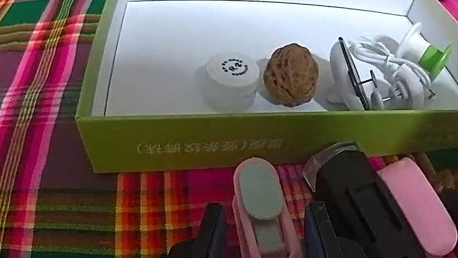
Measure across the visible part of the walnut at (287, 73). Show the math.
True span ≈ 2.7 cm
Endpoints: (264, 67), (317, 82)
Span in the image = √((317 − 264)² + (82 − 67)²) = 55 px
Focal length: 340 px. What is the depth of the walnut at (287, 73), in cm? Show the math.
Distance = focal length × true span ÷ span in the image = 340 × 2.7 ÷ 55 = 16.7 cm
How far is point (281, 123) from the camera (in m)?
0.129
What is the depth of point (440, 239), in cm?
11.6
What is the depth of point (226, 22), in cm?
22.0
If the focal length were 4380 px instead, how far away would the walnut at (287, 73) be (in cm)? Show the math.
Distance = focal length × true span ÷ span in the image = 4380 × 2.7 ÷ 55 = 215.0 cm
